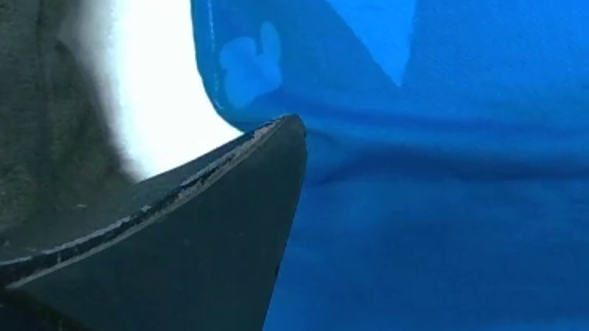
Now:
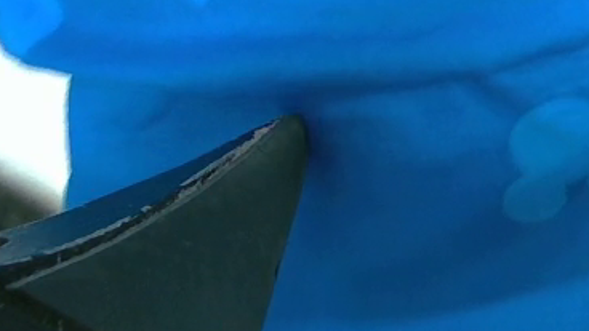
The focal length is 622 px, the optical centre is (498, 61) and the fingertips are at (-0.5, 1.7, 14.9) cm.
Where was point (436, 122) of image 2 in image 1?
[574, 211]
